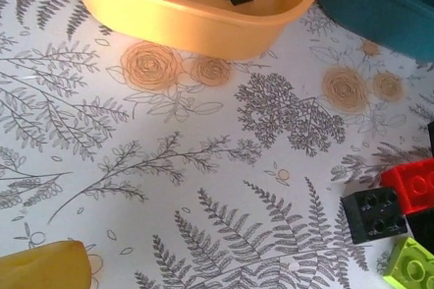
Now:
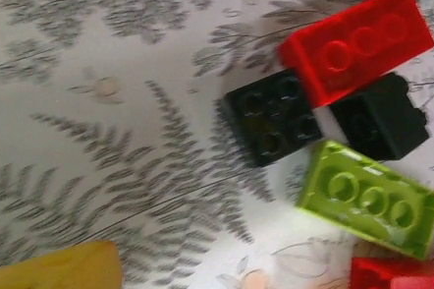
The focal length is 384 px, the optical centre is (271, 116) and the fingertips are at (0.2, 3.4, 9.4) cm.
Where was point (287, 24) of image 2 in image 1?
[385, 162]
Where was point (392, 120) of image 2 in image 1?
out of view
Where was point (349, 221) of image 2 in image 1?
out of view
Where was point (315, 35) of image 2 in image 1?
[407, 170]
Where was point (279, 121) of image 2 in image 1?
[384, 214]
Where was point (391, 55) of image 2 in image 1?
out of view
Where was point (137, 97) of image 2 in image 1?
[298, 184]
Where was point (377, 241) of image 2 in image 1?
out of view
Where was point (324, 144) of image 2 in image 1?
[405, 239]
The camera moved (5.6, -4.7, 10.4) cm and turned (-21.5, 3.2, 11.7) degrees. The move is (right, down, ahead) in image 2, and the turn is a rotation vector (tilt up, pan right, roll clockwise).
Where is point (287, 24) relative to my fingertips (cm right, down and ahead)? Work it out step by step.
Same point in image 1: (385, 162)
Lens distortion: small
Corrected for the turn = (385, 162) rotated by (21.5, -3.2, -11.7) degrees = (358, -6)
Parallax in x = 358 - 287 = 71 px
Pixels from centre = 358 - 271 = 87 px
Depth = (focal length × move right - pixels from centre × move ahead) / parallax = (384 × 5.6 - 87 × 10.4) / 71 = (2150.4 - 904.8) / 71 = 1245.6 / 71 = 17.5 cm
Right of the camera = (x - centre x) × depth / focal length = (287 - 271) × 17.5 / 384 = 0.7 cm
Down from the camera = (y - centre y) × depth / focal length = (24 - 116) × 17.5 / 384 = -4.2 cm
Offset = (right, down, depth) - fingertips = (0.7, -4.2, 17.5) - (0.2, 3.4, 9.4) = (0.5, -7.6, 8.1) cm
Between the fingers? no
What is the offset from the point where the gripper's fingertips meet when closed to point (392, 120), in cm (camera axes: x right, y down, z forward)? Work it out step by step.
Same point in image 1: out of view, so can't triangulate
Estimated depth ≈ 15.1 cm
Right of the camera = (x - centre x) × depth / focal length = (392 - 271) × 15.1 / 384 = 4.8 cm
Down from the camera = (y - centre y) × depth / focal length = (120 - 116) × 15.1 / 384 = 0.2 cm
Offset = (right, down, depth) - fingertips = (4.8, 0.2, 15.1) - (0.2, 3.4, 9.4) = (4.6, -3.2, 5.7) cm
Between the fingers? no
